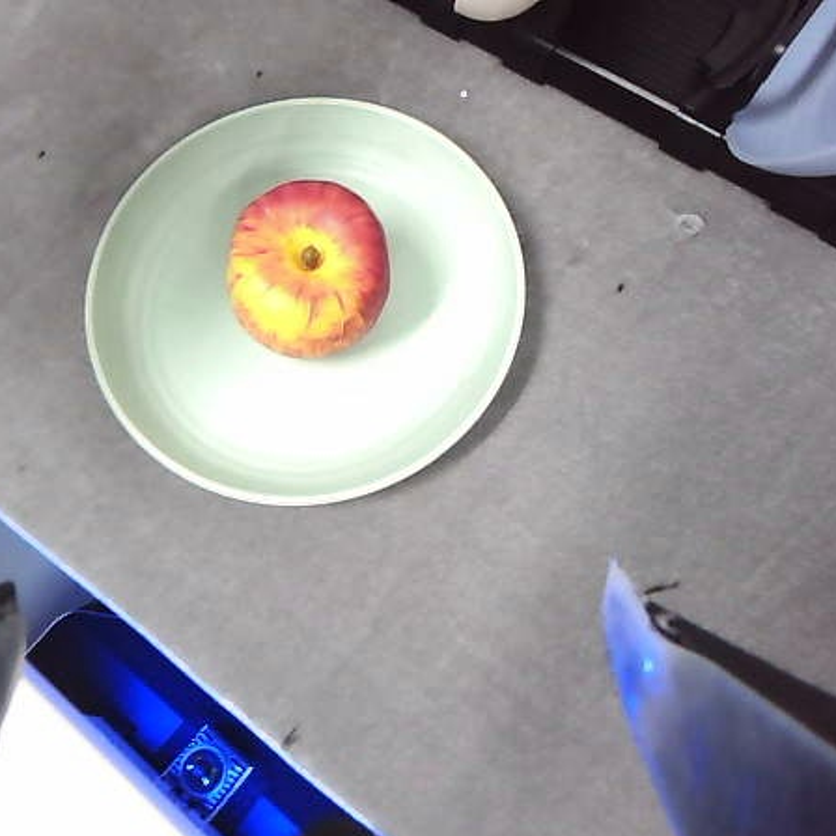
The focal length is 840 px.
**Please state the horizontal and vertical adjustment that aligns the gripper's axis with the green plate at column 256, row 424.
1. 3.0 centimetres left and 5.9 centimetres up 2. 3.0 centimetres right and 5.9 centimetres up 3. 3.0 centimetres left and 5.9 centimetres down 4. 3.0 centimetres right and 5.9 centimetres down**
3. 3.0 centimetres left and 5.9 centimetres down

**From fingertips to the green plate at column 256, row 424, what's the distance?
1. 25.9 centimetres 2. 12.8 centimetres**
1. 25.9 centimetres

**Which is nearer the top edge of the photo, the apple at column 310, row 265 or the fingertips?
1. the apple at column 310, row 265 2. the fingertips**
1. the apple at column 310, row 265

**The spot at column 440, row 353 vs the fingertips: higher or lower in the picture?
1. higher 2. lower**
1. higher

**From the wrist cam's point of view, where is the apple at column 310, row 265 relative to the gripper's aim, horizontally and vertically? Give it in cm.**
0.4 centimetres left and 1.6 centimetres up

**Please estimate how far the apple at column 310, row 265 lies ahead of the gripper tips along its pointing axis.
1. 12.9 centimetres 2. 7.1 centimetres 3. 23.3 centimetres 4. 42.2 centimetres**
3. 23.3 centimetres

